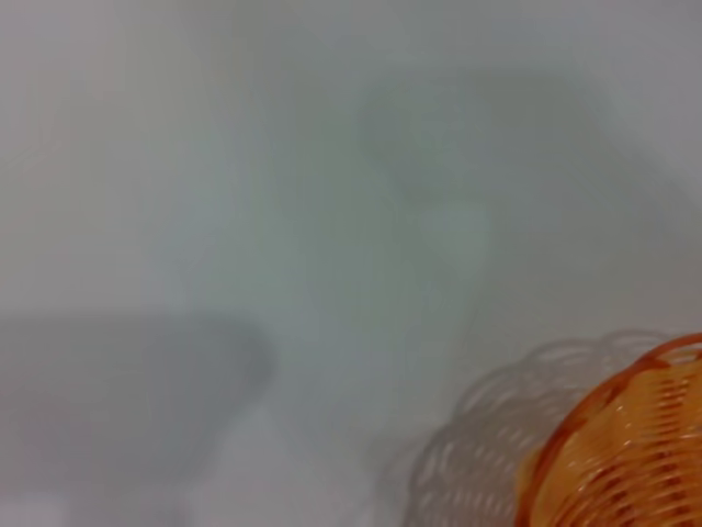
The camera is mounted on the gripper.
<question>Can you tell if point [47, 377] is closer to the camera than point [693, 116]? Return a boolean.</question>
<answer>true</answer>
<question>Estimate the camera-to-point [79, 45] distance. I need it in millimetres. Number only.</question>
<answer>242</answer>
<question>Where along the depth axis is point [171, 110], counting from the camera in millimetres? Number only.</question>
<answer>241</answer>
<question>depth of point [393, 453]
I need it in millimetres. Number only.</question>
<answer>217</answer>
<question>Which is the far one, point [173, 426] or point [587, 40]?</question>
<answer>point [587, 40]</answer>
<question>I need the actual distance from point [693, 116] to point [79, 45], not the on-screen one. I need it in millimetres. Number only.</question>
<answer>258</answer>
